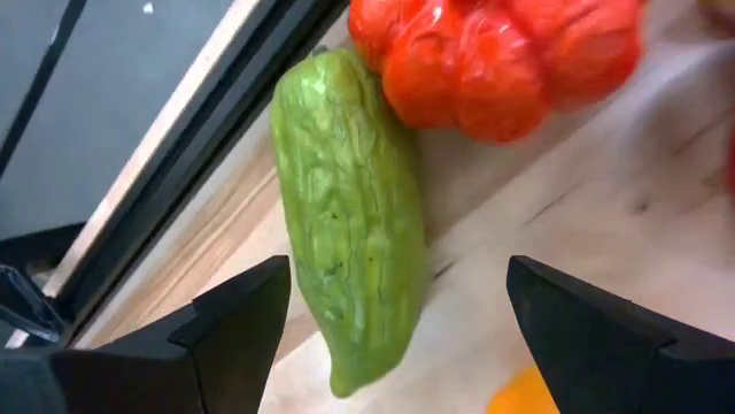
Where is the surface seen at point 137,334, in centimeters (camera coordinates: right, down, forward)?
(-3.9, 2.1, 6.2)

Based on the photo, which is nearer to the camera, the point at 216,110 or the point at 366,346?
the point at 366,346

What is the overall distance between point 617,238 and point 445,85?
8.7 centimetres

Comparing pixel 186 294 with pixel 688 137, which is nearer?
pixel 688 137

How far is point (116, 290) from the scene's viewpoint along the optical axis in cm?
23.1

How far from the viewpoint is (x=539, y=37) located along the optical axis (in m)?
0.081

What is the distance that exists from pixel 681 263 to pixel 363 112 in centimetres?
11.7

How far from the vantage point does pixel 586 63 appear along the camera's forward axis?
8.2cm

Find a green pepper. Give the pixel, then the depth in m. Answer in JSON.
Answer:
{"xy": [348, 259], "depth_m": 0.116}

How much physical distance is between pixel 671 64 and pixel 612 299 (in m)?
0.087

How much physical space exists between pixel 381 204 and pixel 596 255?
0.268 ft

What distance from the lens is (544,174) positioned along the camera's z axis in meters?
0.134

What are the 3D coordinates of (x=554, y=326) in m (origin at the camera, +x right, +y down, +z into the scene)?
(0.042, 0.027, 0.085)

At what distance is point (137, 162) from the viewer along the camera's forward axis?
0.647 ft

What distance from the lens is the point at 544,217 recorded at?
0.447ft

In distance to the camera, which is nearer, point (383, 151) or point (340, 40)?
point (383, 151)

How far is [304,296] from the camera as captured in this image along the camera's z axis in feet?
0.433

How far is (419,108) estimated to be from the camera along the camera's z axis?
0.331 ft
